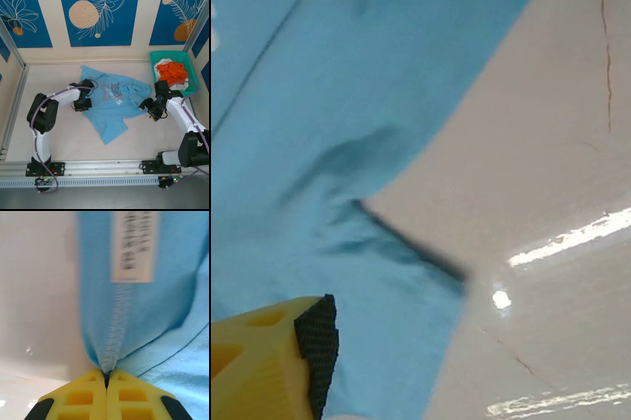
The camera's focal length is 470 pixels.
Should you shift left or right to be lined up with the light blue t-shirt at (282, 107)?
left

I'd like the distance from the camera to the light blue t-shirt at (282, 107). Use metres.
approx. 0.229 m

